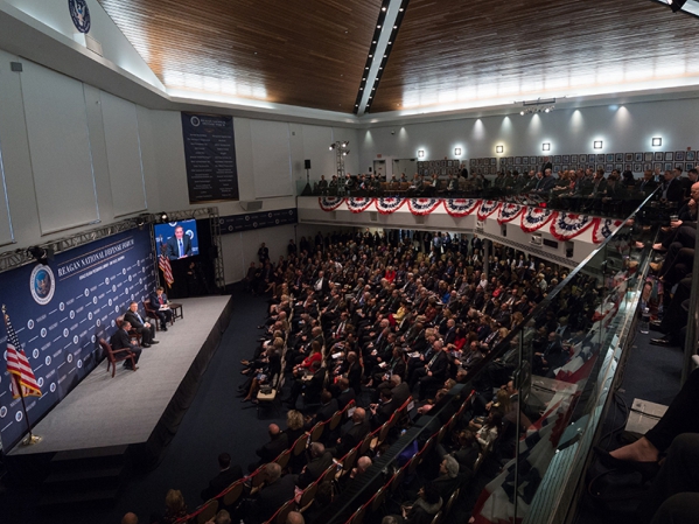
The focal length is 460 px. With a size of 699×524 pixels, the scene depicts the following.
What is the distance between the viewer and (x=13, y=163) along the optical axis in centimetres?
833

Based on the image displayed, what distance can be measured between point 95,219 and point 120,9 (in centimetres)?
506

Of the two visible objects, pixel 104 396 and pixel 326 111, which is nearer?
pixel 104 396

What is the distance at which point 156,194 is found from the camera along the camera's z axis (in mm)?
16106

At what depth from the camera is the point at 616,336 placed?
3.71 meters

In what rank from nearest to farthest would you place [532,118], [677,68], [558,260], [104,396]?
[104,396] < [558,260] < [677,68] < [532,118]

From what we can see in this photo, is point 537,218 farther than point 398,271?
No

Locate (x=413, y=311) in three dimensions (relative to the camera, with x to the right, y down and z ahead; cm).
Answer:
(177, 133, 1246)

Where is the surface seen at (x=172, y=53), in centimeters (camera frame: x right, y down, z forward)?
(-513, -609, 1395)

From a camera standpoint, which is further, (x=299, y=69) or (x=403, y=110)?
(x=403, y=110)

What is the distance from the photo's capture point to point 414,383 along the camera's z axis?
912cm

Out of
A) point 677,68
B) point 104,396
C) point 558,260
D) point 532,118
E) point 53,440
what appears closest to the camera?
point 53,440

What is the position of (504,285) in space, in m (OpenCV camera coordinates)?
(4.59, 0.69, 13.32)

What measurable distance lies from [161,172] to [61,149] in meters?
6.64

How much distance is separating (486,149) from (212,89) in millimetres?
11776

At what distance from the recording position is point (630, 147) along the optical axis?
1663cm

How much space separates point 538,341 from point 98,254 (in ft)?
37.7

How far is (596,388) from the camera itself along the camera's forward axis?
296 centimetres

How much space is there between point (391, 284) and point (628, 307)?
9.89 metres

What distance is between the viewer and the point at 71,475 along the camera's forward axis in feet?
23.6

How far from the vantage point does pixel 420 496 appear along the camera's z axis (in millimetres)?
2467

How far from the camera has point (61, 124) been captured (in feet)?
33.1

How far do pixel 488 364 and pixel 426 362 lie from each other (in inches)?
305
